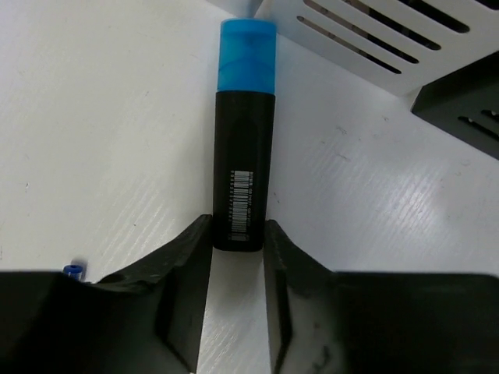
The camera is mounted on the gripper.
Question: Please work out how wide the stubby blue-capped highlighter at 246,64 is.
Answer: 2.5 centimeters.

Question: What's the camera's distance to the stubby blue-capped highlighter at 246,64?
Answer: 13.2 centimeters.

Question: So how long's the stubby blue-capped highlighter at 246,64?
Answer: 10.2 centimeters.

